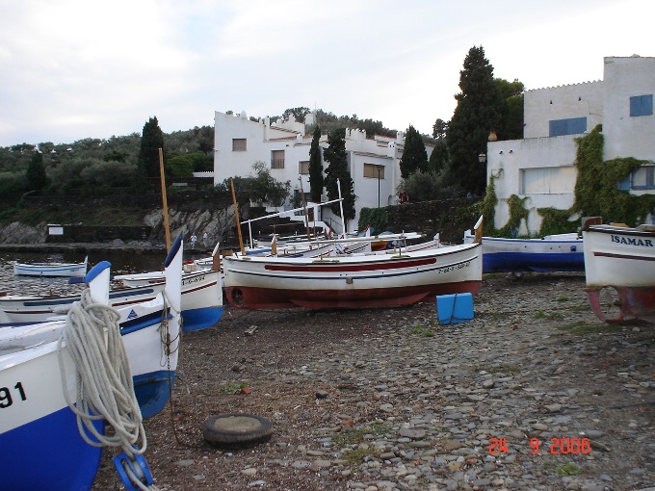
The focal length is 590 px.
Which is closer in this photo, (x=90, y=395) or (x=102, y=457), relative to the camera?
(x=90, y=395)

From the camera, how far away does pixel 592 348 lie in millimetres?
8508

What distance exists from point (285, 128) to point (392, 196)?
14.3 m

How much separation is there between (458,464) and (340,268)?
389 inches

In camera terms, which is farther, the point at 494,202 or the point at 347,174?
the point at 347,174

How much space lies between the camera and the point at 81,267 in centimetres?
3294

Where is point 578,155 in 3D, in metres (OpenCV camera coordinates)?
(10.11, -3.63, 23.95)

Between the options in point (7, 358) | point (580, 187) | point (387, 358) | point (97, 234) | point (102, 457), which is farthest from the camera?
point (97, 234)

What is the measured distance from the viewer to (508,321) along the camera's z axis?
12016 mm

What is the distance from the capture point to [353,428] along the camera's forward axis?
6555mm

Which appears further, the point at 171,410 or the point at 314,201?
the point at 314,201

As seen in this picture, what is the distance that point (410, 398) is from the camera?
7.44m

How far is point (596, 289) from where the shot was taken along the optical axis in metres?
8.86

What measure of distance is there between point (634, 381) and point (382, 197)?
130 ft

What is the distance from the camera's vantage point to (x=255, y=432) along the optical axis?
6.18 metres

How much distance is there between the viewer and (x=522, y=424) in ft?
20.2

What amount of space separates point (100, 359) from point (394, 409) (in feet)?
11.7

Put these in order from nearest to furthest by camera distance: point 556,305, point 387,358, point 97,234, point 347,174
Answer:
point 387,358
point 556,305
point 347,174
point 97,234

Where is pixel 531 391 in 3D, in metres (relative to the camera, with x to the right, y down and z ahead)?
(2.44, 1.75, 7.11)

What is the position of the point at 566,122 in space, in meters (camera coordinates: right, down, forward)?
(11.04, -5.66, 27.41)

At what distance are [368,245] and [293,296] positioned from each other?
830 centimetres

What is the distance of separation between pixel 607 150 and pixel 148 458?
22.2m

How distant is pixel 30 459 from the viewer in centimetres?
486
